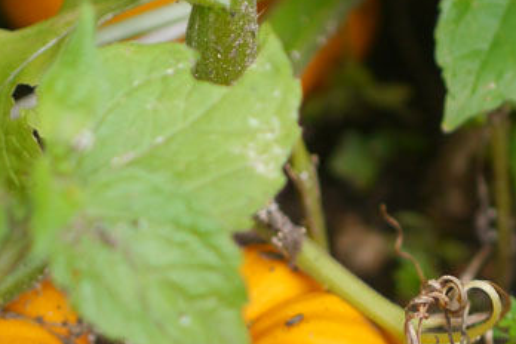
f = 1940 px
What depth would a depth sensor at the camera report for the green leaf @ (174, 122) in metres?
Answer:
0.383
